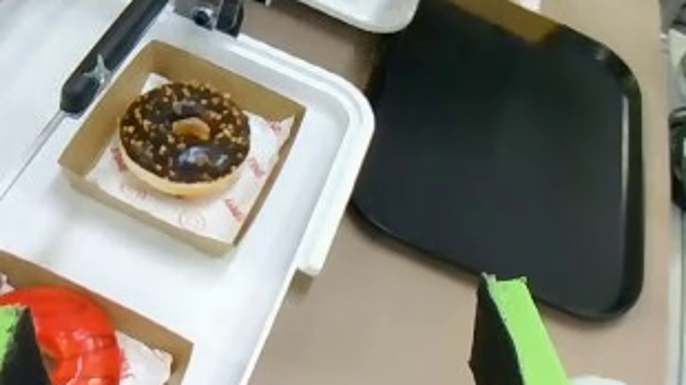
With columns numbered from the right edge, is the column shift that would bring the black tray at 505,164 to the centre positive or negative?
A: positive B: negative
A
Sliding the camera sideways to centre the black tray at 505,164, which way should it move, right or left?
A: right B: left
A
